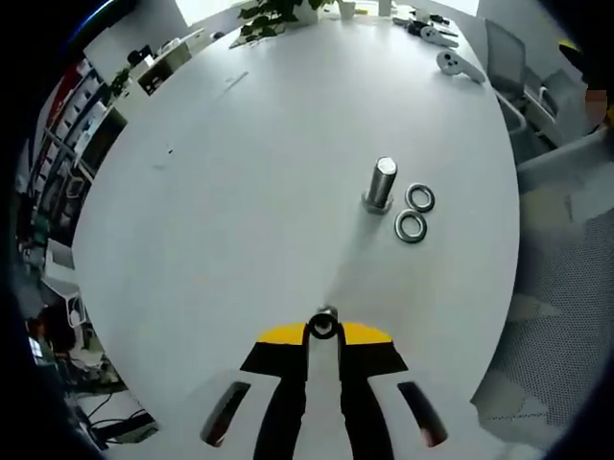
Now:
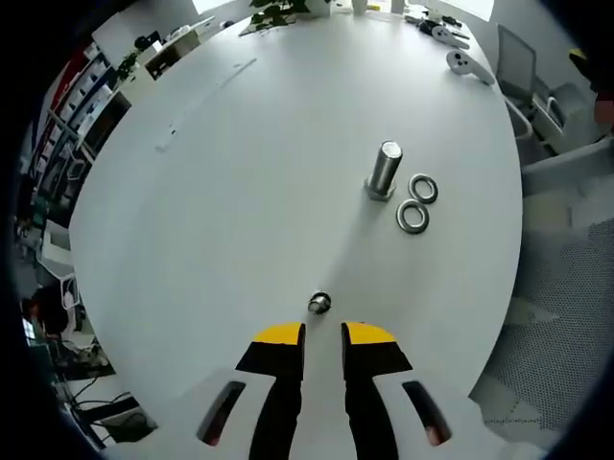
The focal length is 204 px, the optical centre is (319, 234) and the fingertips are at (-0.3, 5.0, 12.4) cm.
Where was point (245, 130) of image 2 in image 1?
[241, 147]
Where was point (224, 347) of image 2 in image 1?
[230, 353]
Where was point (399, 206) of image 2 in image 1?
[397, 217]
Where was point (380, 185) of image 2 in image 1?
[377, 199]
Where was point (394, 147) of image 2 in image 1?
[389, 163]
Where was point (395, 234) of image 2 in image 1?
[394, 244]
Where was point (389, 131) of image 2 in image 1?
[382, 142]
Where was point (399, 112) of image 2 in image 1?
[392, 121]
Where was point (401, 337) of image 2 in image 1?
[403, 342]
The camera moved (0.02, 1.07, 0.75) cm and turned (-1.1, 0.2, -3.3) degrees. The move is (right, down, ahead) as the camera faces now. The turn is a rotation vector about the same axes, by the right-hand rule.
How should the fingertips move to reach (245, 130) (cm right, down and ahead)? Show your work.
In image 1: (241, 147)
Lens distortion: too large to triangulate
Estimated depth ≈ 24.5 cm
Right of the camera ≈ -10.5 cm
Down from the camera ≈ -14.5 cm
Offset = (right, down, depth) - fingertips = (-10.5, -14.5, 24.5) - (-0.3, 5.0, 12.4) = (-10.2, -19.5, 12.1) cm
Would closing now pinch that exact spot? no
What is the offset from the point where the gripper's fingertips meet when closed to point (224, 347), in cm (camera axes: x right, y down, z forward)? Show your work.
In image 1: (230, 353)
Lens distortion: too large to triangulate
Estimated depth ≈ 17.3 cm
Right of the camera ≈ -10.0 cm
Down from the camera ≈ 11.9 cm
Offset = (right, down, depth) - fingertips = (-10.0, 11.9, 17.3) - (-0.3, 5.0, 12.4) = (-9.7, 6.9, 4.9) cm
Would closing now pinch that exact spot? no
